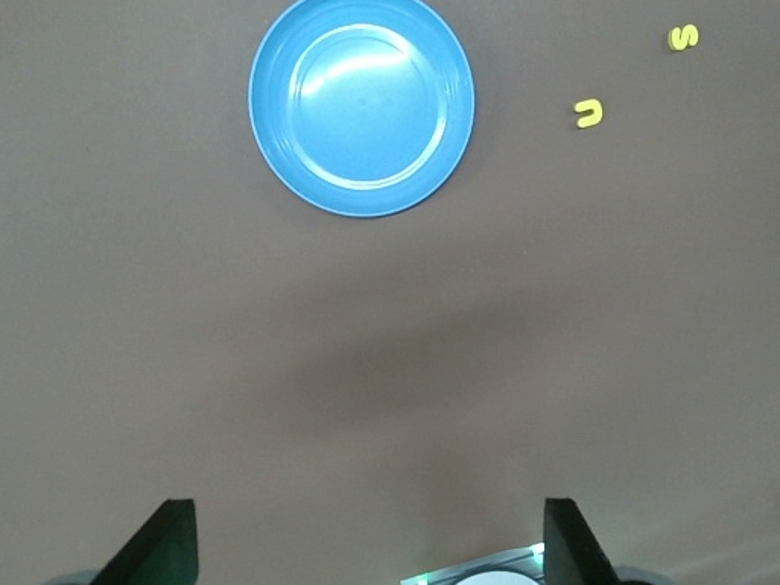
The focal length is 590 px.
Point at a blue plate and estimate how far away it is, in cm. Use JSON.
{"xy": [362, 93], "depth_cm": 52.9}
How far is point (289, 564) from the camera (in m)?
0.666
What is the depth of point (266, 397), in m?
0.609
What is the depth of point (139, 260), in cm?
56.2
